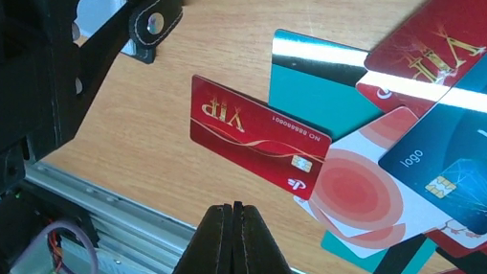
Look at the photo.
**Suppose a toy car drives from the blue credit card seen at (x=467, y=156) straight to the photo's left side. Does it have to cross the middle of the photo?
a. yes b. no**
a

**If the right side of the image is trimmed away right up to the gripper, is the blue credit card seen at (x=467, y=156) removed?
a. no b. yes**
b

